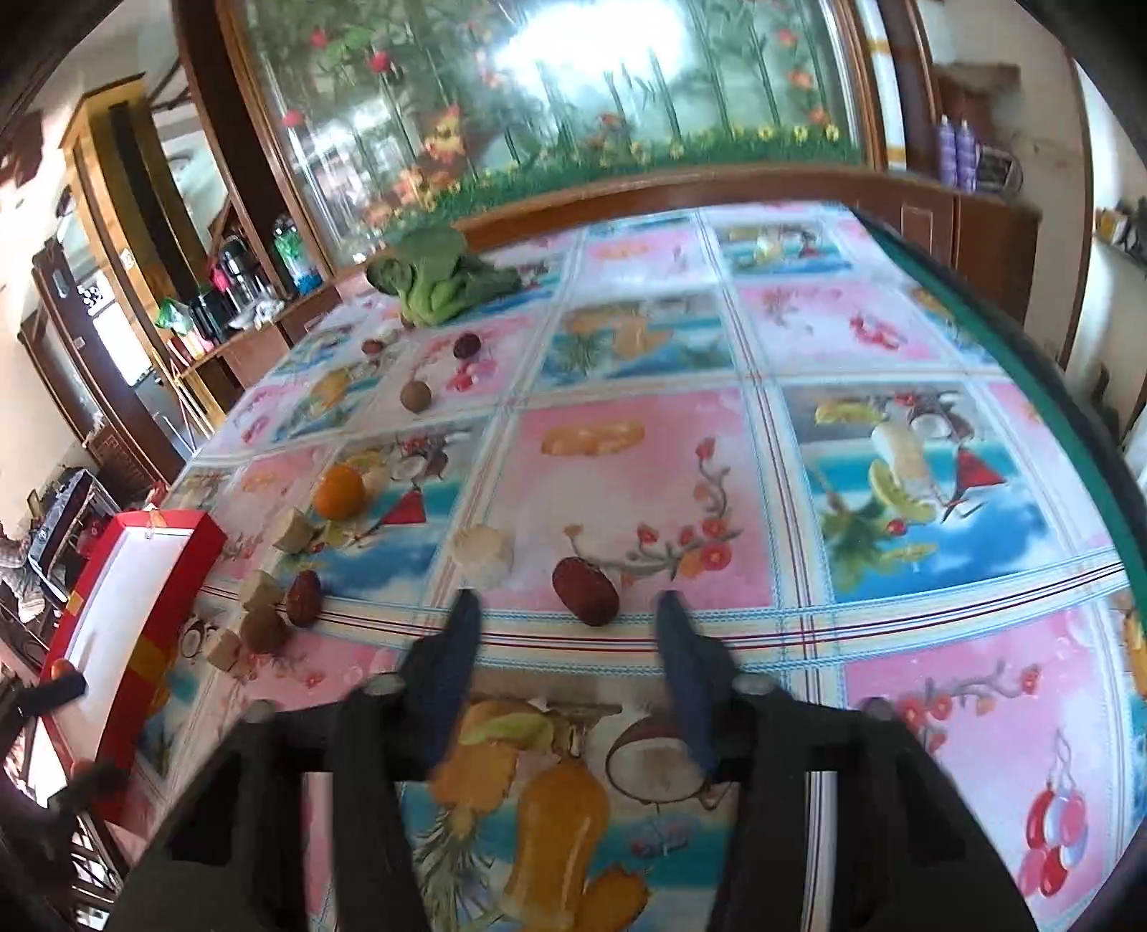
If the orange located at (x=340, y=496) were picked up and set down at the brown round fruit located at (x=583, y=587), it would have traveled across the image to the right.
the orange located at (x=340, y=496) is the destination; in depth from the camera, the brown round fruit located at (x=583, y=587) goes farther
